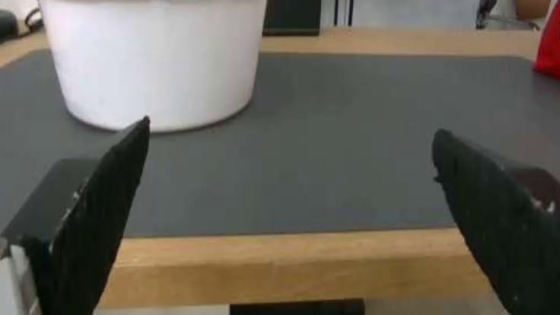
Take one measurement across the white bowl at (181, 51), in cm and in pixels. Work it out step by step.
Real span ≈ 18.2 cm
Opposite edges: (52, 54), (258, 50)
Span in pixels = sqrt((258 - 52)^2 + (54 - 50)^2) = 206 px
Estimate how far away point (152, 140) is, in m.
0.32
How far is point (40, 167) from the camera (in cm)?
27.3
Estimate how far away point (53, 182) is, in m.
0.09
